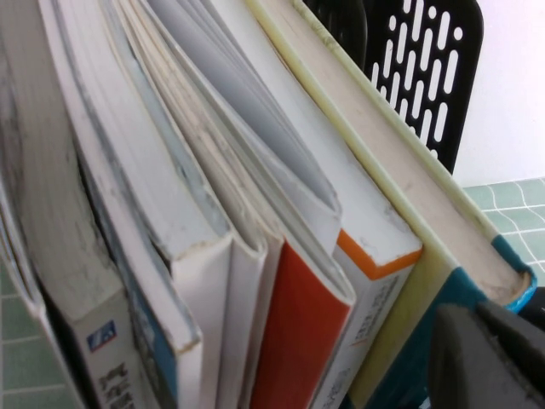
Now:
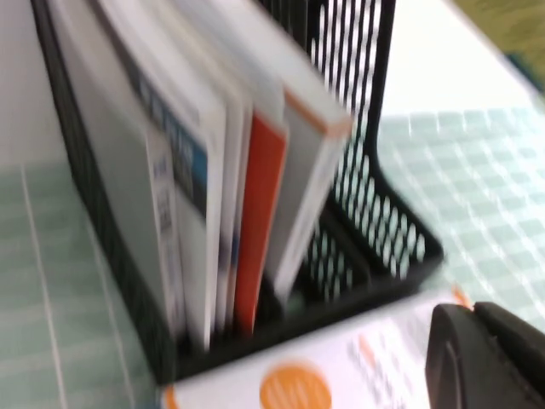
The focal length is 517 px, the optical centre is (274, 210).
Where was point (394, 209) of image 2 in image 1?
hidden
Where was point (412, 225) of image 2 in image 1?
hidden
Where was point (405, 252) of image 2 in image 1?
hidden
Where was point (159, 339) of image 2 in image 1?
out of view
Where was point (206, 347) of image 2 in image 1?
out of view
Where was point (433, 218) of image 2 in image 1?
hidden
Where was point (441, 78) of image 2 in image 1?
[486, 156]
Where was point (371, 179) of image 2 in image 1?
hidden
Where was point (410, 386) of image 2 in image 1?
out of view
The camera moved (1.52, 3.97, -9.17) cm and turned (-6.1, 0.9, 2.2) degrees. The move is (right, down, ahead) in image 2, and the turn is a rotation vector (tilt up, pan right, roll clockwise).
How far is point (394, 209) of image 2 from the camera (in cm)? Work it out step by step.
Same point in image 1: hidden, so can't triangulate
Estimated depth ≈ 51.5 cm
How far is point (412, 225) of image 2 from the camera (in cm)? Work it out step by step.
Same point in image 1: hidden, so can't triangulate
Estimated depth ≈ 49.8 cm
